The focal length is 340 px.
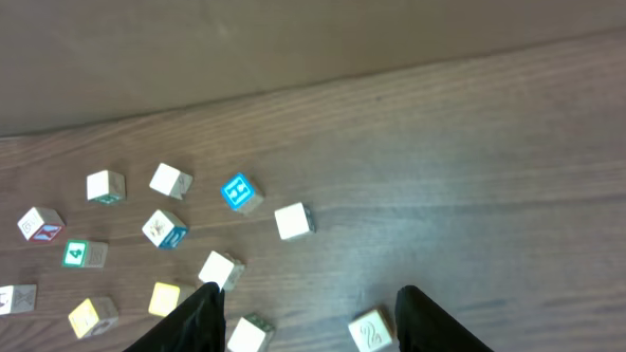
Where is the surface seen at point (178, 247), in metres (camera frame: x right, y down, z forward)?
(-0.157, 0.084, 0.400)

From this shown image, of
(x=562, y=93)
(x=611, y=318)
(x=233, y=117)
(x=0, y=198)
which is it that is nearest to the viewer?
(x=611, y=318)

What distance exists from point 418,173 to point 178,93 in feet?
1.015

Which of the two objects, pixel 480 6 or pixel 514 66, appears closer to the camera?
pixel 480 6

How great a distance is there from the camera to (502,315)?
11.98 inches

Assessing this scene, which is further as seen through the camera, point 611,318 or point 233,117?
point 233,117

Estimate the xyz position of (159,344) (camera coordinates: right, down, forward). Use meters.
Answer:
(-0.028, 0.031, 0.063)

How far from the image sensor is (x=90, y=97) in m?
0.440

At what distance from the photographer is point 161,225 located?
37.9 cm

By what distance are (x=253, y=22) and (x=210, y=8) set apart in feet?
0.127

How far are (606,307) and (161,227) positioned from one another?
1.417 ft

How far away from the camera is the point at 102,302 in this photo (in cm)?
38.7

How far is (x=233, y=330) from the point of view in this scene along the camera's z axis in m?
0.359

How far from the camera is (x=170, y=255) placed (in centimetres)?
40.0

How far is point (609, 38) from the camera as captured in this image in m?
0.348

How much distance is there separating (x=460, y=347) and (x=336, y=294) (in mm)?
296

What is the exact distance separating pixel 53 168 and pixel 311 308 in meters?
0.411

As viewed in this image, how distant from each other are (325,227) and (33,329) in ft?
1.247

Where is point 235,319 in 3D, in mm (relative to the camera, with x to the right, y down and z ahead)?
(-82, 152, 362)

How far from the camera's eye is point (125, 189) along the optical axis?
0.440 m

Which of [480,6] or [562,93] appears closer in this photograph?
[480,6]

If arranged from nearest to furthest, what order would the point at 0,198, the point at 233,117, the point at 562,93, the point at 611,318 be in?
the point at 611,318 → the point at 562,93 → the point at 233,117 → the point at 0,198

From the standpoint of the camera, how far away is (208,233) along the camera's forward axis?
397mm
